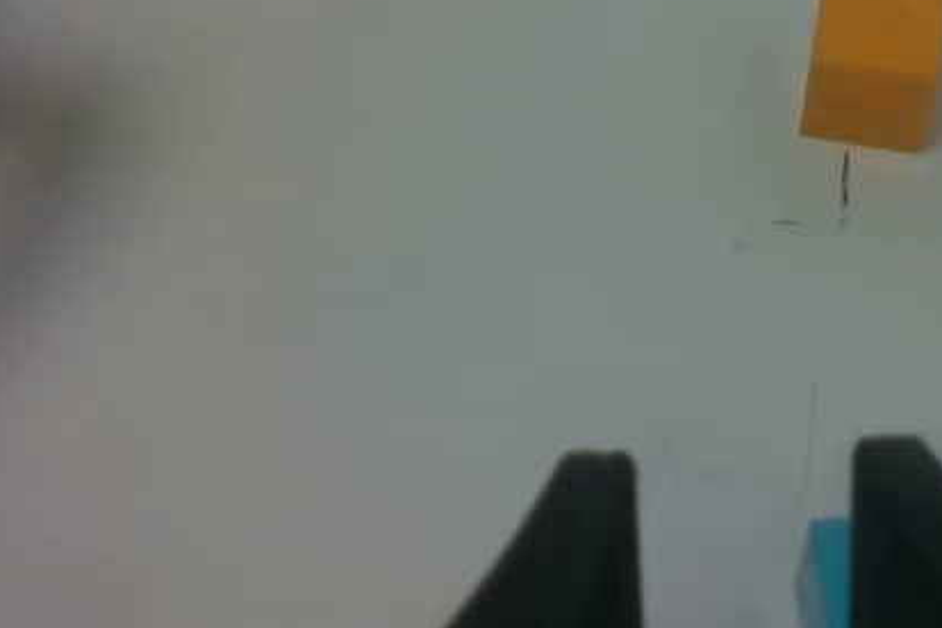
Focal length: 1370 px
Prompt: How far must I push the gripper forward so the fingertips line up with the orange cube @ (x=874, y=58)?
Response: 0.303m

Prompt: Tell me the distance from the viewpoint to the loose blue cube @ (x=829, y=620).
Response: 0.326m

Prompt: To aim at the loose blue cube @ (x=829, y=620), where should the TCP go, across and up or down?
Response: right 0.032m; down 0.148m

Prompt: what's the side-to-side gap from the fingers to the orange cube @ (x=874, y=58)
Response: right 0.058m

